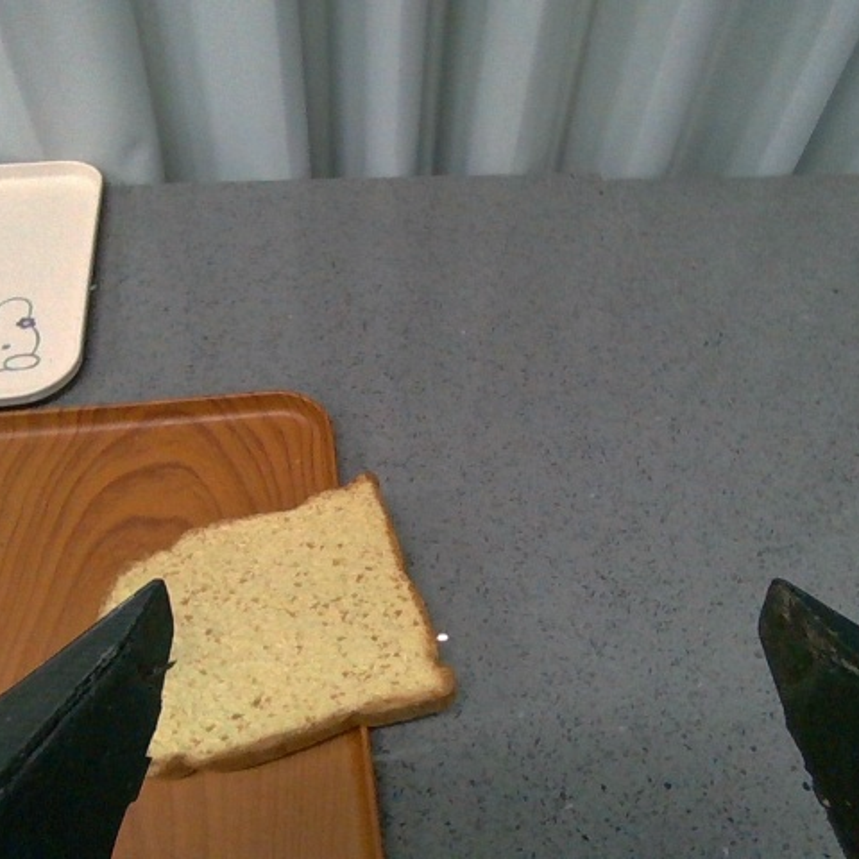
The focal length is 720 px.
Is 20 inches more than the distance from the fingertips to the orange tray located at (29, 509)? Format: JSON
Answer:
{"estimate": true}
